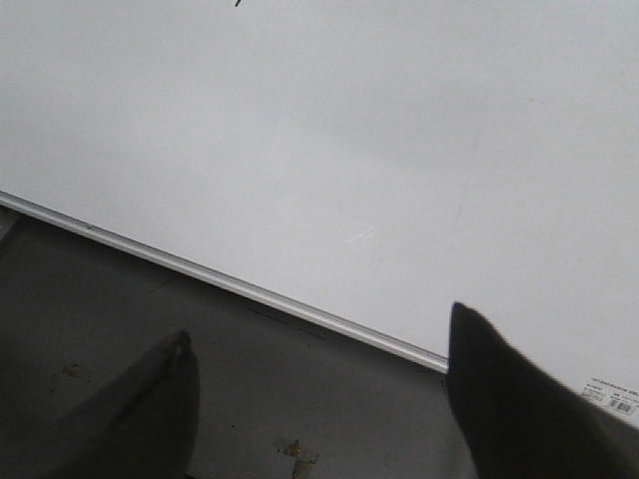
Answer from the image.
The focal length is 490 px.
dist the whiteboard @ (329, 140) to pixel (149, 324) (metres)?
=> 0.969 metres
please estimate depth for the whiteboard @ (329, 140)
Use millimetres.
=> 403 millimetres
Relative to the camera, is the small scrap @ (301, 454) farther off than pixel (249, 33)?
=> Yes
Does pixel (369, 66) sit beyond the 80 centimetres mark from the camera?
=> No
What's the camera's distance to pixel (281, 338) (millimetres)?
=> 1203 millimetres
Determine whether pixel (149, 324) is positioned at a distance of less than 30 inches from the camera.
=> No
